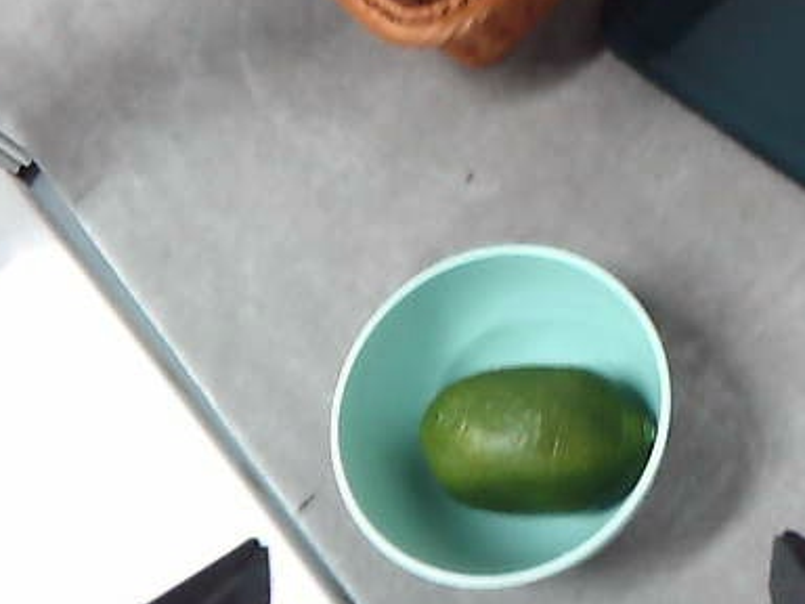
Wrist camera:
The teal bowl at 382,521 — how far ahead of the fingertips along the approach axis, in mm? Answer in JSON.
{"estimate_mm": 172}

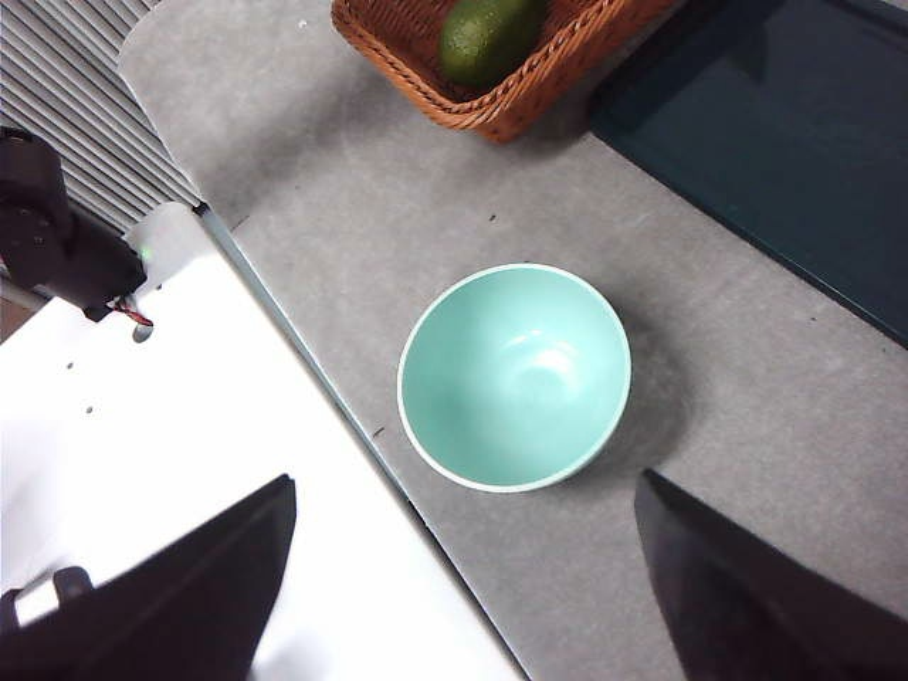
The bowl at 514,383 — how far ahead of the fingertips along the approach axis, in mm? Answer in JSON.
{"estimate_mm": 233}

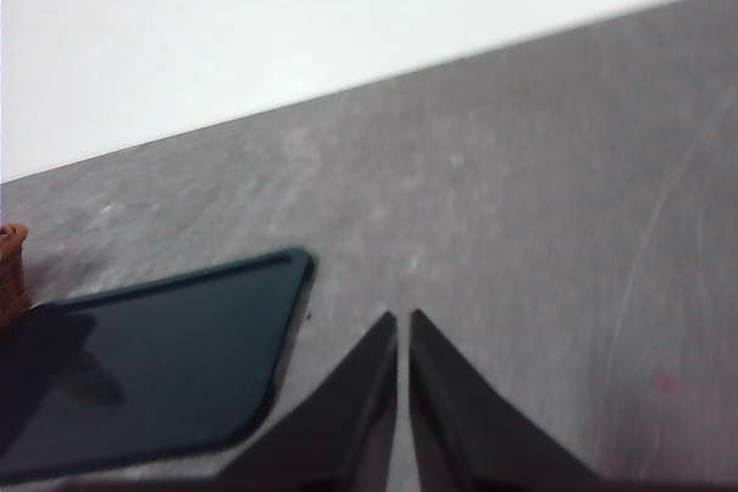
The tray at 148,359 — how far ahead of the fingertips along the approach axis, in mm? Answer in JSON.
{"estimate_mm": 193}

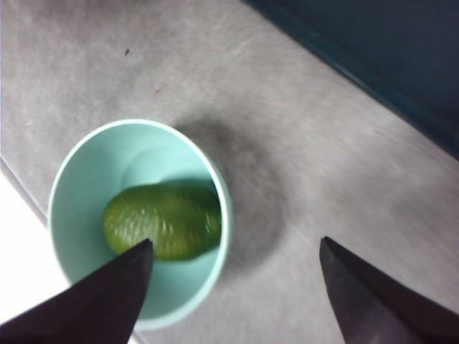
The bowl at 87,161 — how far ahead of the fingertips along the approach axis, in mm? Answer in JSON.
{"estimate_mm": 98}

